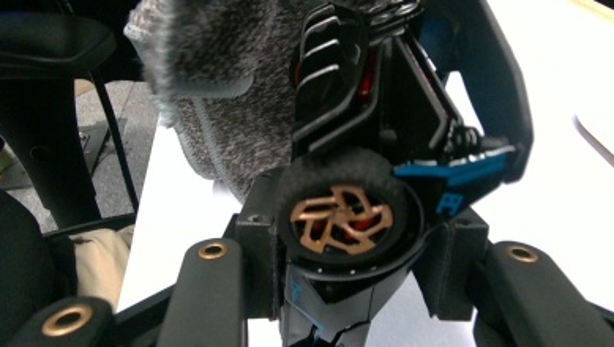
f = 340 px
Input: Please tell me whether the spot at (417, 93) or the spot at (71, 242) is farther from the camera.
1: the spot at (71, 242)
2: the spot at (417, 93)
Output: 1: the spot at (71, 242)
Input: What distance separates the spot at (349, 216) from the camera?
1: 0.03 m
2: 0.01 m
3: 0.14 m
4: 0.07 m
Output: 4: 0.07 m
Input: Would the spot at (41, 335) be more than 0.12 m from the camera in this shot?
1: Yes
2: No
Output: 2: No
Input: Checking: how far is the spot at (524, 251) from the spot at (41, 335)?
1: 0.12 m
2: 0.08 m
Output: 2: 0.08 m
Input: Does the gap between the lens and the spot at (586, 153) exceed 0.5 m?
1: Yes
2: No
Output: 2: No
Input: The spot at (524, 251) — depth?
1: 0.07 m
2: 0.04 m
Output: 1: 0.07 m
